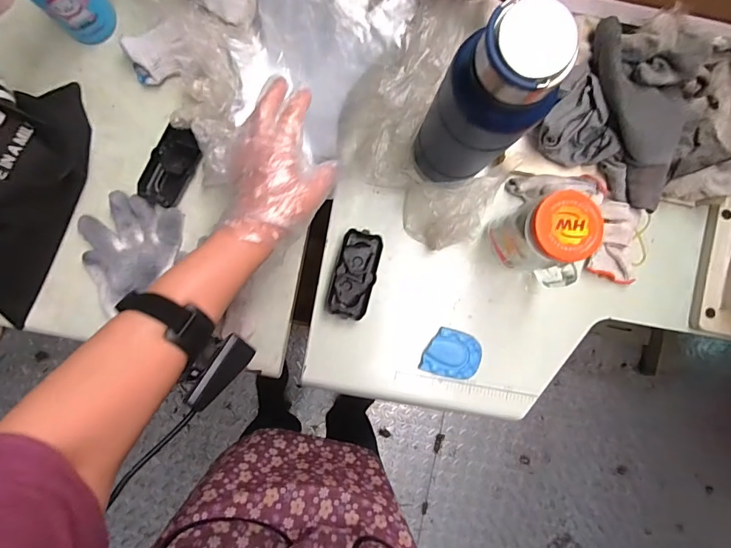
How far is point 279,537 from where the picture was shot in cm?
54.8

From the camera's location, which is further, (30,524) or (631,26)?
(631,26)

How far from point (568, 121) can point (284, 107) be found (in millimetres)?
339

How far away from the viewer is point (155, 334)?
311 mm

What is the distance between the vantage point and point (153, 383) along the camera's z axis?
1.001 ft

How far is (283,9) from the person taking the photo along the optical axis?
0.500m

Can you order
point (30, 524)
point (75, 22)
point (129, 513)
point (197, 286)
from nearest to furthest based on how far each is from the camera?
1. point (30, 524)
2. point (197, 286)
3. point (75, 22)
4. point (129, 513)

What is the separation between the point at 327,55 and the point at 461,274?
0.327 metres

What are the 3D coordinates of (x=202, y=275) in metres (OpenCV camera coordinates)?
(-0.137, 0.002, 0.350)

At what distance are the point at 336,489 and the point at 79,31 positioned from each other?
714 millimetres

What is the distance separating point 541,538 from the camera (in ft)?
4.492

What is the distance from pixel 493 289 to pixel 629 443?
1197mm

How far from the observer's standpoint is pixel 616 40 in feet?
1.587

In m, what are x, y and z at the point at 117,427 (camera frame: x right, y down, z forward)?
(-0.169, 0.105, 0.283)

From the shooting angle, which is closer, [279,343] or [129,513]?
[279,343]

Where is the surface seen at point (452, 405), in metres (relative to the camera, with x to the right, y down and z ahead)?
(0.116, 0.175, 0.564)

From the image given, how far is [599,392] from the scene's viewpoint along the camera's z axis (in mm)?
1402

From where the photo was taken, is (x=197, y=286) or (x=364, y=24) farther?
(x=364, y=24)

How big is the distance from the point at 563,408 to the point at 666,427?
341 millimetres

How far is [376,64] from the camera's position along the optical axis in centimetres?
50.2

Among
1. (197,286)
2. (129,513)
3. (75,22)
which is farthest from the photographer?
(129,513)

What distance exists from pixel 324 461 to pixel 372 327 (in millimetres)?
315

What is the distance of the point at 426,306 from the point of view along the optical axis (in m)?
0.560
